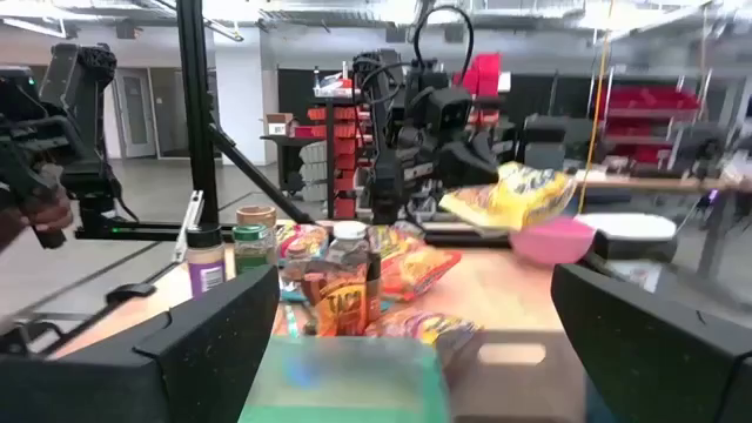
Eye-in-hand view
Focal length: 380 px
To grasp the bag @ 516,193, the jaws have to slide right.
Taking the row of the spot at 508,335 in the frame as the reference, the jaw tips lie above it.
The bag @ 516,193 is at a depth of 38.3 cm.
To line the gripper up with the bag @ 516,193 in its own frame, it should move 12.8 cm to the right and 6.0 cm down.
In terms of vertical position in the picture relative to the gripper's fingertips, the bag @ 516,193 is further up.
